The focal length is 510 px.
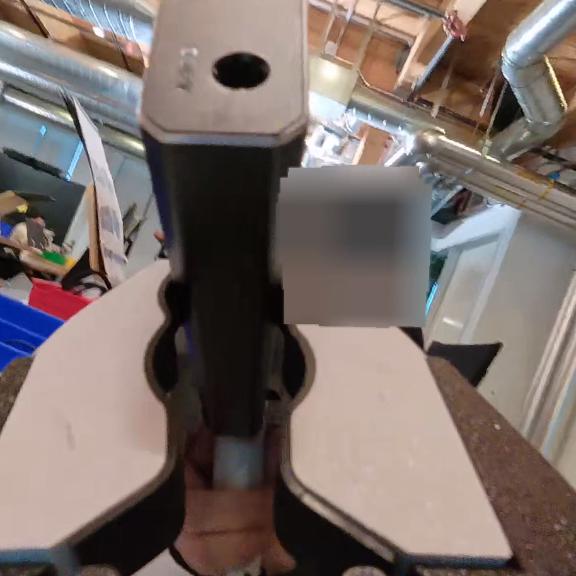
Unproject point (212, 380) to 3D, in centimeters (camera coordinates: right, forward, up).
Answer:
(-2.2, 13.7, -2.5)

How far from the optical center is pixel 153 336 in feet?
0.31

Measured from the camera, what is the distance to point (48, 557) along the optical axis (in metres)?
0.06

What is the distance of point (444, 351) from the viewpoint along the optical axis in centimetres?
142.6

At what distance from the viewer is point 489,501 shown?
0.231ft

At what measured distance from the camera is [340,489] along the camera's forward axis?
70 mm

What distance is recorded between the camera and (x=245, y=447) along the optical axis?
199 mm

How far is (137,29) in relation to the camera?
3734mm

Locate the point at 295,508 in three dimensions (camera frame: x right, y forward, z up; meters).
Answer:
(0.000, 0.070, -0.031)

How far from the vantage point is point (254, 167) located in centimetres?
7.7

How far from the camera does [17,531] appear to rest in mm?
59
